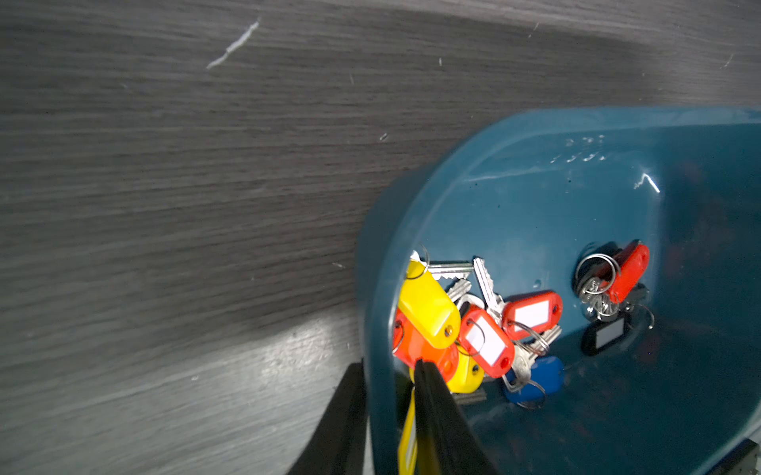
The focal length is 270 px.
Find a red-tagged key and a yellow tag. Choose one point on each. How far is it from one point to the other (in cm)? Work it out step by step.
Red-tagged key: pixel (484, 340), depth ≈ 13.0 cm
Yellow tag: pixel (426, 305), depth ≈ 11.1 cm
Difference in the image plane ≈ 3.8 cm
Depth difference = 13.0 − 11.1 = 1.9 cm
Distance = √(difference in the image plane² + depth difference²) = √(3.8² + 1.9²) = 4.2 cm
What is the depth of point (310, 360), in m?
0.12
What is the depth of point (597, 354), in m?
0.17
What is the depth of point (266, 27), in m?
0.09
